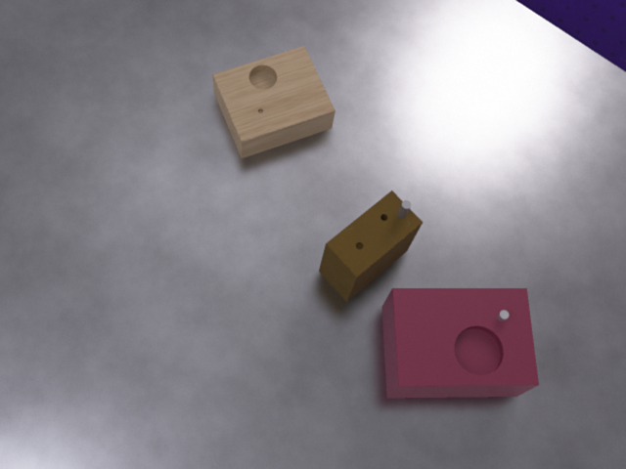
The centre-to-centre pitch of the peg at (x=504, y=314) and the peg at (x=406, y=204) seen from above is 118 mm.
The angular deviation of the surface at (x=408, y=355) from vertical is 90°.
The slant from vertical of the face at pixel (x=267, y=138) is 1°.
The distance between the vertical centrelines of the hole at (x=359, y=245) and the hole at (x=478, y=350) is 129 mm.
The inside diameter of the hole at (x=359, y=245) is 6 mm.
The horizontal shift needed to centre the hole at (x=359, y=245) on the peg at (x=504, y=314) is 132 mm.
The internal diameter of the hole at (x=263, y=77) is 27 mm.
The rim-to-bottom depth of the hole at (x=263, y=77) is 11 mm.
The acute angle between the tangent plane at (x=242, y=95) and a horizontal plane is 0°.
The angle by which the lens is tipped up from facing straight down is 21°.
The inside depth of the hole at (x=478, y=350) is 9 mm.
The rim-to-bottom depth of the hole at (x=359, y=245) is 4 mm.
